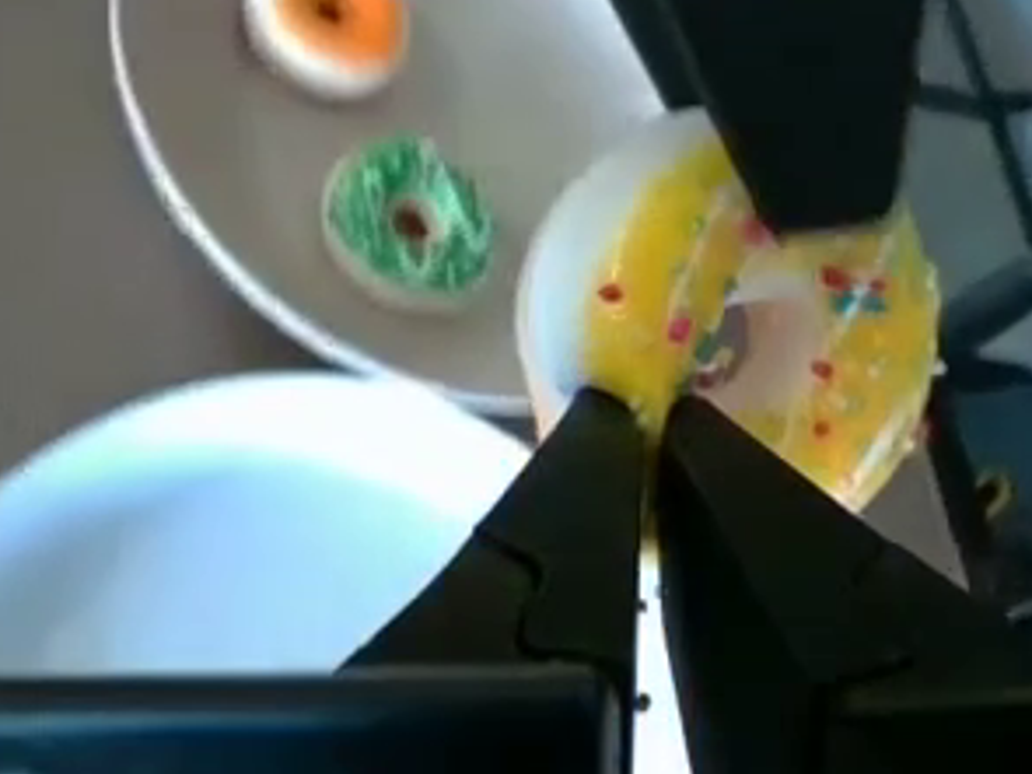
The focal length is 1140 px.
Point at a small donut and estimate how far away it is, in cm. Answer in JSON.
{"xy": [327, 8], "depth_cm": 32.6}
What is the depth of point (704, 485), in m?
0.085
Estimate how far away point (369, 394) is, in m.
0.272
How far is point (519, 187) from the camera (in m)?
0.349
